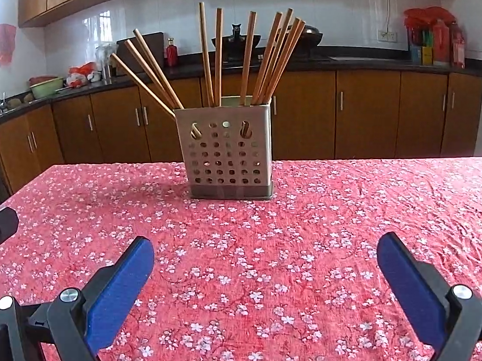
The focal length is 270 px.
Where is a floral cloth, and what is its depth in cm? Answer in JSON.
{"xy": [265, 325], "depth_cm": 20.0}
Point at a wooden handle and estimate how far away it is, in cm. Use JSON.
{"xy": [219, 92], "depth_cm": 32.8}
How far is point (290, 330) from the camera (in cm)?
19.4
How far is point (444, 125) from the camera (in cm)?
151.3
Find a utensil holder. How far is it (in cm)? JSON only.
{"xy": [226, 143], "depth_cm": 36.6}
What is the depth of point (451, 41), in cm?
143.6
